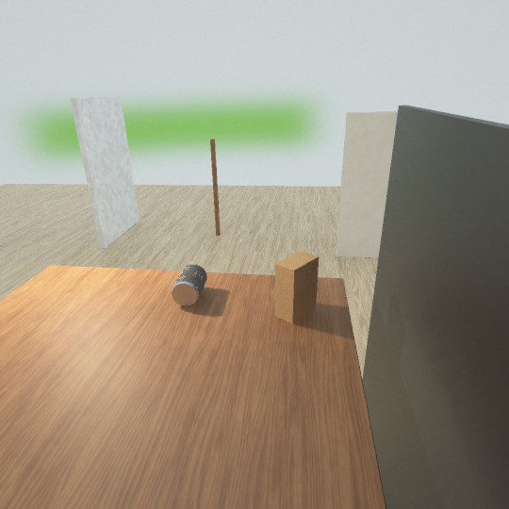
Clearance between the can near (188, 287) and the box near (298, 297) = 20 centimetres
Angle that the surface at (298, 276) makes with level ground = 90 degrees
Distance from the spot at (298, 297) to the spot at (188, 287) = 28 centimetres
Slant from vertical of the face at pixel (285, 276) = 0 degrees
